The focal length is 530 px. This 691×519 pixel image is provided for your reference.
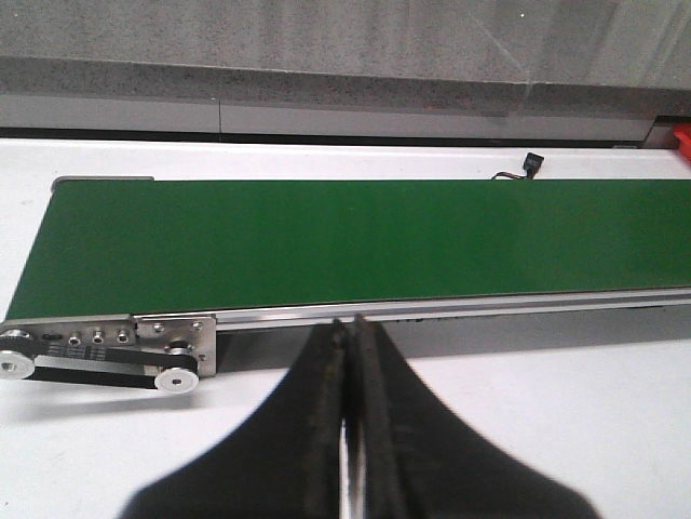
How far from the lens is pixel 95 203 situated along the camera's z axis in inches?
16.71

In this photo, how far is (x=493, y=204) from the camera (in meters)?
0.488

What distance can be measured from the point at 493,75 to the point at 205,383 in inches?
19.44

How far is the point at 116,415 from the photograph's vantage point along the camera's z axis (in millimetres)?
367

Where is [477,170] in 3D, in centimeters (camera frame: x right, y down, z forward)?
(16.5, -8.2, 66.8)

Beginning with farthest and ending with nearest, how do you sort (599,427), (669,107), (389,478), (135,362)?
1. (669,107)
2. (599,427)
3. (135,362)
4. (389,478)

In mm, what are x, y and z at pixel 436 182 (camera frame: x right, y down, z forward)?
(86, -51, 506)

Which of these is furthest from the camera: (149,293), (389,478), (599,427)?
(599,427)

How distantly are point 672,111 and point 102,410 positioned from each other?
754 mm

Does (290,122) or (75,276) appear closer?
(75,276)

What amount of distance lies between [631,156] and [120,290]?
0.685 meters

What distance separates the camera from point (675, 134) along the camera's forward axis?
2.456 feet

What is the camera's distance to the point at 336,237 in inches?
16.93

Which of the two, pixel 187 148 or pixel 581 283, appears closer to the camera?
pixel 581 283

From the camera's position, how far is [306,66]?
60.7 centimetres

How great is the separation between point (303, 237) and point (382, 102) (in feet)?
0.909

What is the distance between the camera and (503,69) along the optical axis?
671 mm

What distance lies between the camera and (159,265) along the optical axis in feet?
1.257

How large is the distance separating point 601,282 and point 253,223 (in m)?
0.284

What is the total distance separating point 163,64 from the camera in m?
0.566

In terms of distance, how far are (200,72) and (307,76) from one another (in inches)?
4.58

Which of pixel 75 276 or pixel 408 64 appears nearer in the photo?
pixel 75 276

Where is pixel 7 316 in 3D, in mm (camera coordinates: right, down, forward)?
(-211, 50, 332)
